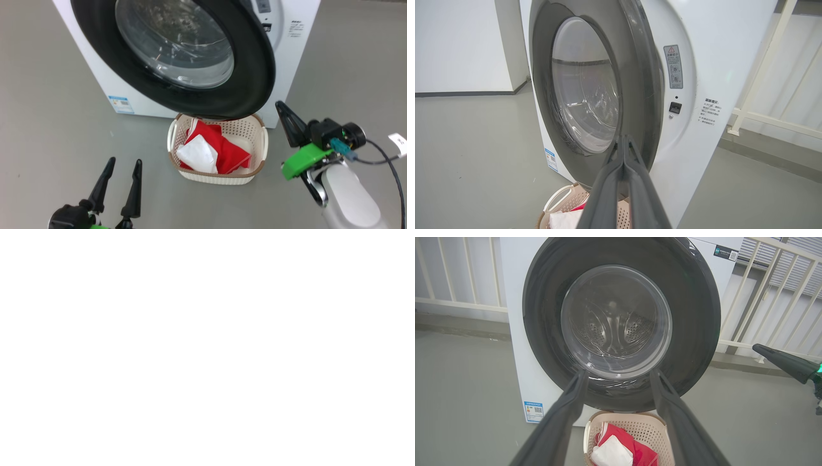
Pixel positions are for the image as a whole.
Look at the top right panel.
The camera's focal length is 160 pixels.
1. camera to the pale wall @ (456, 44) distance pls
Around 135.1 cm.
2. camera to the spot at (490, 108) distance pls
Around 136.7 cm.
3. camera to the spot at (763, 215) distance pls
Around 64.7 cm.
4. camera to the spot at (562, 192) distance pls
Around 51.5 cm.
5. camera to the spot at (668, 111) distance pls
Around 35.0 cm.
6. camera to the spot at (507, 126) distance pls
Around 113.2 cm.
